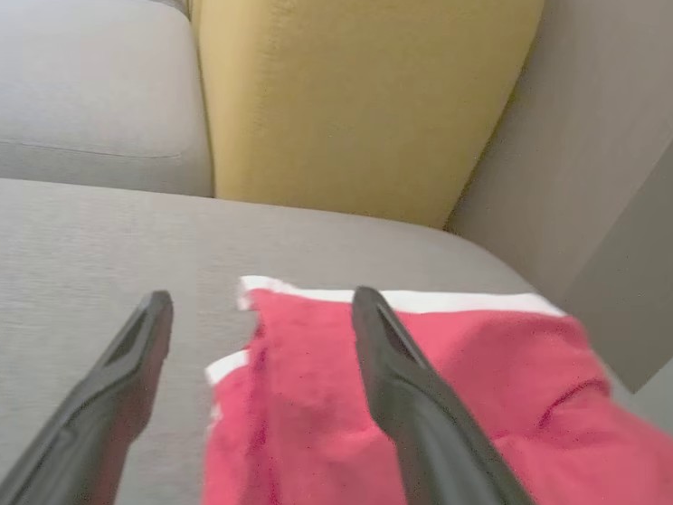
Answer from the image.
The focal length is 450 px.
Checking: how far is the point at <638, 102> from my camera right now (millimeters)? 439
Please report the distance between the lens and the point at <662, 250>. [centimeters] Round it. 49
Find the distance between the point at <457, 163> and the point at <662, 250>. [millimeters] 218
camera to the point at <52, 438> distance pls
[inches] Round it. 2
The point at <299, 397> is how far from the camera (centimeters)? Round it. 14
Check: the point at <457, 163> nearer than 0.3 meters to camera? No
